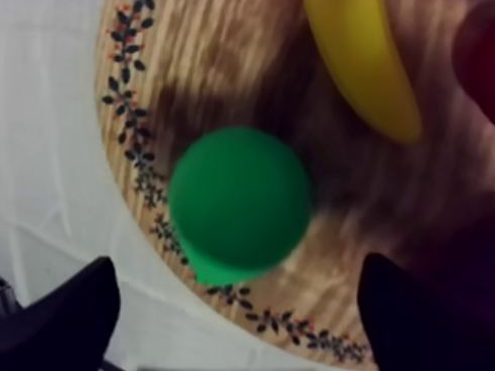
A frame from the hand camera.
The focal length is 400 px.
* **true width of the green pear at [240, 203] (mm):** 62
